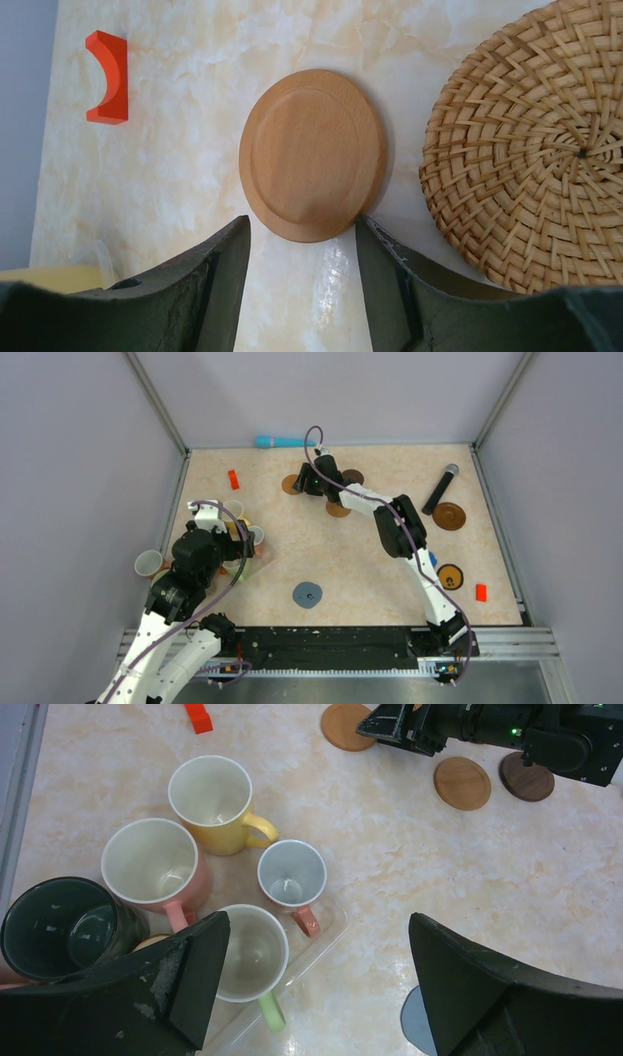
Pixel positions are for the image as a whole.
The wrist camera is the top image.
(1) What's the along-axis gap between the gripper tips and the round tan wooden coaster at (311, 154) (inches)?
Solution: ~1.3 inches
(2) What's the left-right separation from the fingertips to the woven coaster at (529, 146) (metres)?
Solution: right 0.080 metres
